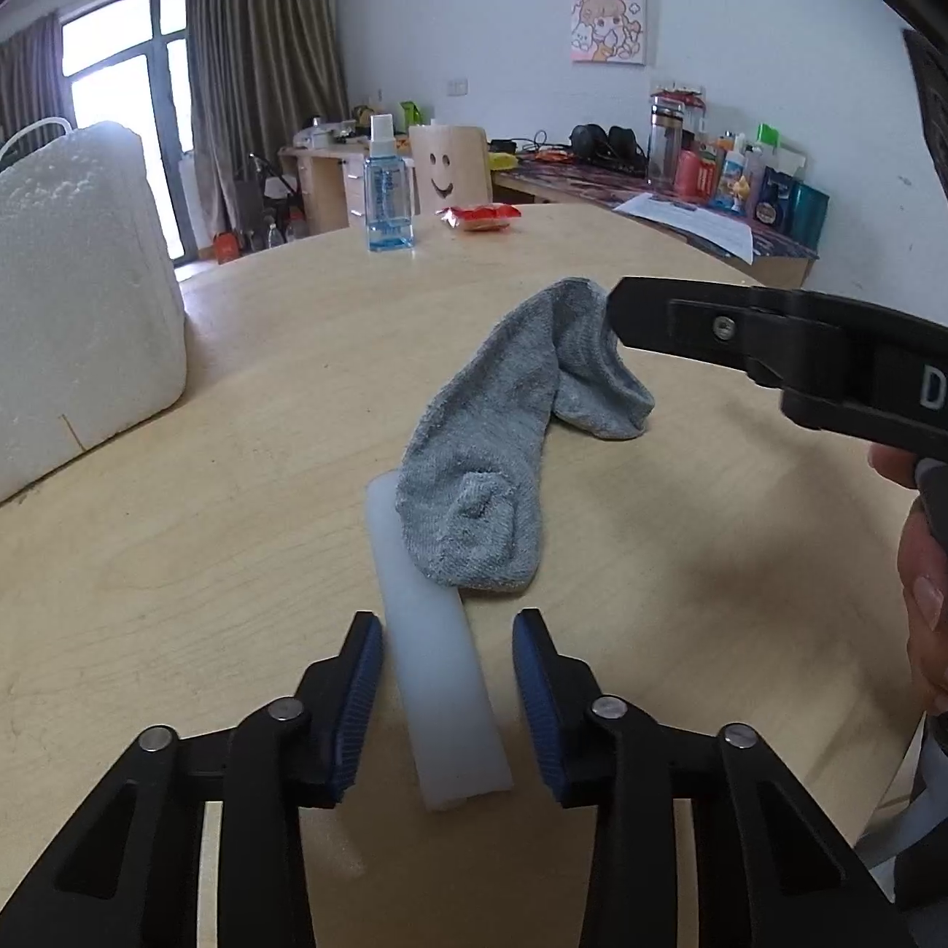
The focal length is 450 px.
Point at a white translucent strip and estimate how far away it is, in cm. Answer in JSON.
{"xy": [460, 758], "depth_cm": 10.0}
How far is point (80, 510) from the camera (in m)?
0.164
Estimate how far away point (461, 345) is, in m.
0.233
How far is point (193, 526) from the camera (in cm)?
15.7
